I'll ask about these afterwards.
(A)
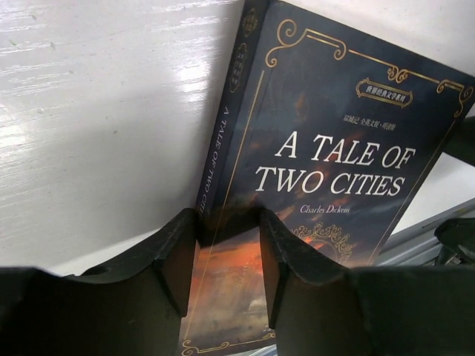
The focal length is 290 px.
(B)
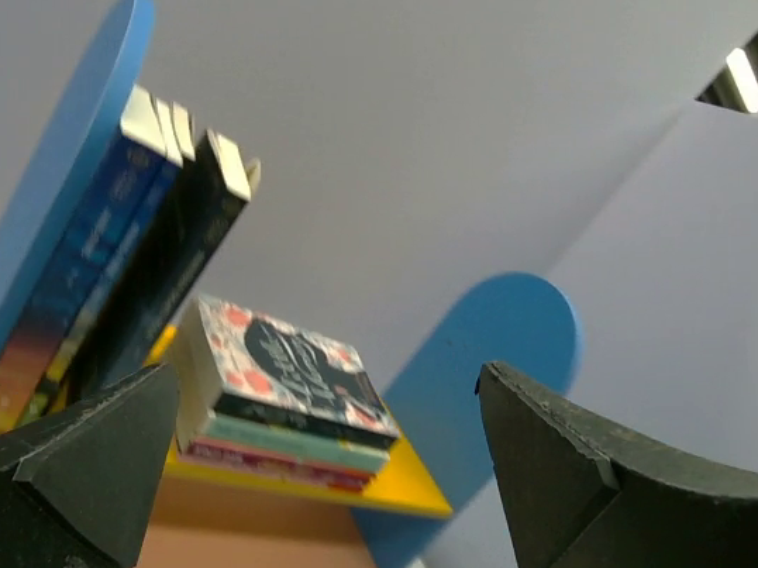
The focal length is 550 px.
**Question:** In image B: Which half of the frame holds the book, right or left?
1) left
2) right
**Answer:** 1)

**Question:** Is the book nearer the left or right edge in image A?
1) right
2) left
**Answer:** 1)

